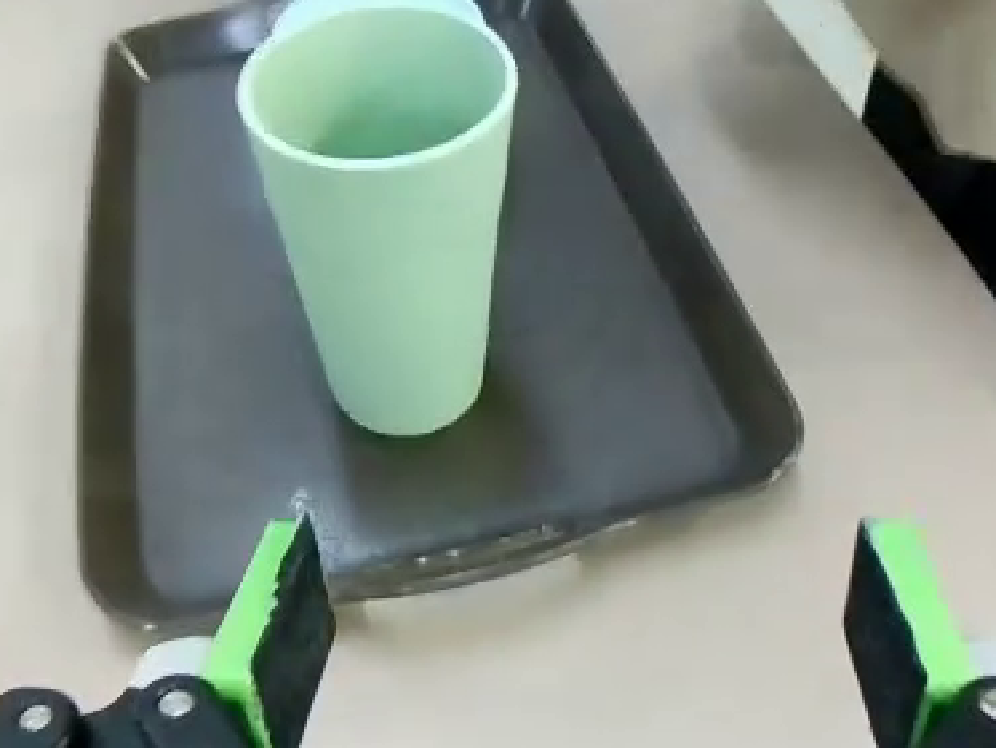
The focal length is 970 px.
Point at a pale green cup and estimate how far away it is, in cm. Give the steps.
Pixel: (377, 108)
Opposite edges: (268, 198), (499, 225)
Size in the image = sqrt((499 - 268)^2 + (225 - 198)^2) = 233 px
True size: about 7.7 cm
Distance from the camera = focal length * true size / size in the image = 970 * 7.7 / 233 = 32.1 cm
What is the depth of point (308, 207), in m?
0.288
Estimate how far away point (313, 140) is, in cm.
33.9
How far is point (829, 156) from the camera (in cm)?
53.4
